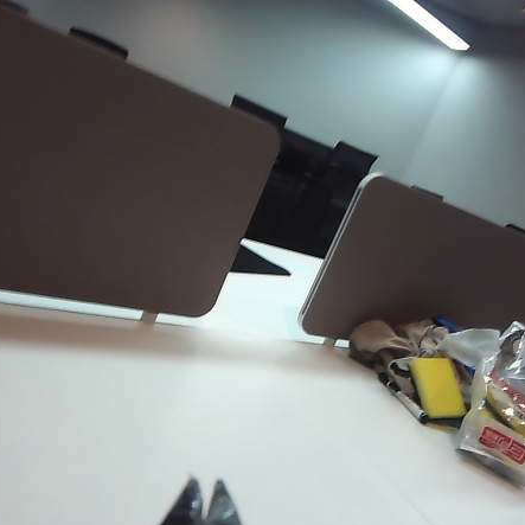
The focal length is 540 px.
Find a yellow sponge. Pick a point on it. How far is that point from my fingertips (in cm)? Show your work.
Where the fingertips would meet: at (205, 501), depth: about 9.5 cm
Yellow sponge: at (433, 373), depth: about 94.1 cm
Ahead = object depth - fingertip depth = 94.1 - 9.5 = 84.6 cm
Right of the fingertips: about 31.5 cm
Down from the fingertips: about 11.6 cm
Distance = sqrt(ahead^2 + right^2 + down^2) = sqrt(84.6^2 + 31.5^2 + 11.6^2) = 91.0 cm
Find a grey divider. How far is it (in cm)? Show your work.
Position in the image: (40, 166)
Edges: (42, 294), (80, 41)
Apparent size = sqrt((80 - 42)^2 + (294 - 41)^2) = 256 px
True size: about 32.4 cm
Distance = focal length * true size / apparent size = 540 * 32.4 / 256 = 68.3 cm
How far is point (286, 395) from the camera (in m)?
0.796
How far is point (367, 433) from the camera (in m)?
0.785
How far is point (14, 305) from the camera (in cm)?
73.4
